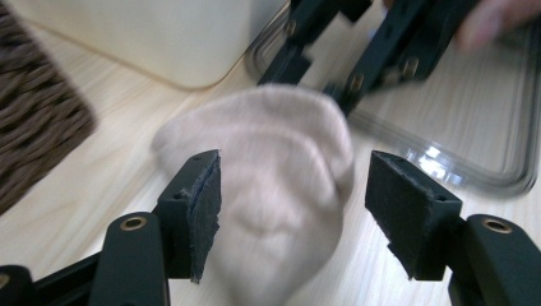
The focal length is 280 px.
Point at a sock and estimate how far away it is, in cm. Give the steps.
Location: (274, 172)
Edge pixels: (228, 95), (317, 270)
Size in pixels = √((317 - 228)² + (270 - 95)²) = 196 px
Physical size ≈ 8.1 cm
Depth = focal length × physical size / size in pixels = 280 × 8.1 / 196 = 11.6 cm
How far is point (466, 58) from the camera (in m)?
0.224
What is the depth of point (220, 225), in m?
0.101
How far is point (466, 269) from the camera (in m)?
0.063
